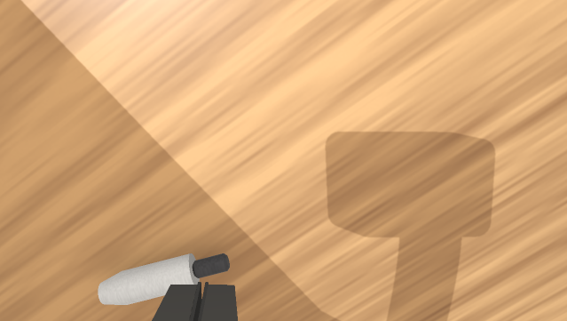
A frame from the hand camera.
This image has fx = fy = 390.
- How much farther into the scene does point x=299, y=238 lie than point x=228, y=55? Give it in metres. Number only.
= 0.021
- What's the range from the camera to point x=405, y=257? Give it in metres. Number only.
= 0.134
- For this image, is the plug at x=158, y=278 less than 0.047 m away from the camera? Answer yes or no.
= No
